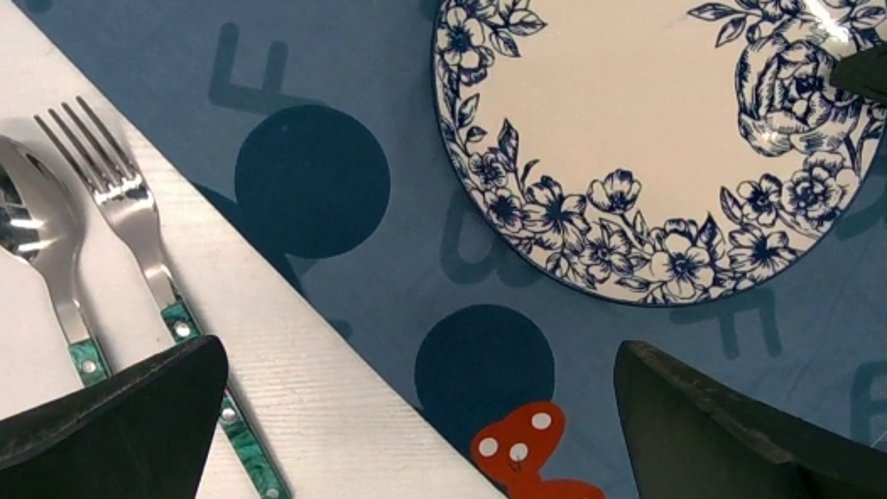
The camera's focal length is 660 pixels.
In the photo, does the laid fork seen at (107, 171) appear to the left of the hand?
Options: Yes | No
Yes
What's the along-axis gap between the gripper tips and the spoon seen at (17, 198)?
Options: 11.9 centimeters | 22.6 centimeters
11.9 centimeters
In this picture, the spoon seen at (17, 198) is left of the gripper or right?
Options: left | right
left
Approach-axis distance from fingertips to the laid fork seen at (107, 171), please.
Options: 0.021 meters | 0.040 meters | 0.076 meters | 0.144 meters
0.144 meters
